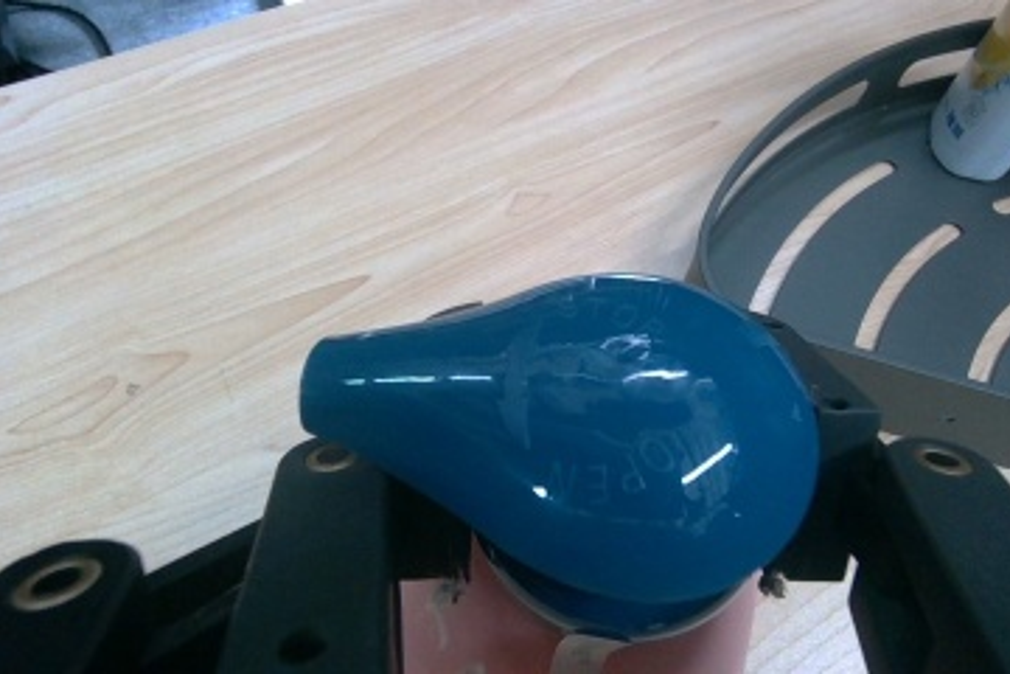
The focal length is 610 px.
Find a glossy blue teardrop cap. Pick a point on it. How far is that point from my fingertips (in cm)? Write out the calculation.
Where the fingertips would meet: pixel (596, 378), depth ≈ 11.4 cm
Glossy blue teardrop cap: pixel (587, 411), depth ≈ 7.0 cm
Ahead = object depth - fingertip depth = 7.0 - 11.4 = -4.4 cm
Right of the fingertips ≈ -0.5 cm
Down from the fingertips ≈ 0.1 cm
Distance = √(ahead² + right² + down²) = √((-4.4)² + (-0.5)² + 0.1²) = 4.4 cm
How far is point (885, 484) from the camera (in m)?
0.072
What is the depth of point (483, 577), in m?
0.087
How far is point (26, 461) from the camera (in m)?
0.206
